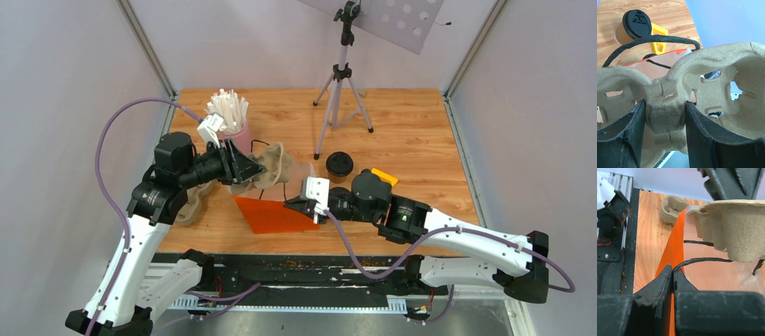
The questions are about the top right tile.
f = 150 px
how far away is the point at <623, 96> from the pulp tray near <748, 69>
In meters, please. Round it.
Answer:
Best guess: 0.12 meters.
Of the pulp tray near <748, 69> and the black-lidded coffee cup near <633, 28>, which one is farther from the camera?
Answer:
The black-lidded coffee cup.
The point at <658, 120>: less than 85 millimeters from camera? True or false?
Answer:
false
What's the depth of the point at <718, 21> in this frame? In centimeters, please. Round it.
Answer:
Somewhere near 80 centimeters.
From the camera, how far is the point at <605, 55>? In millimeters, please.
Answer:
Looks like 425 millimeters.
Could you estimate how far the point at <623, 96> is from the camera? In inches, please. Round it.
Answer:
It's 6 inches away.
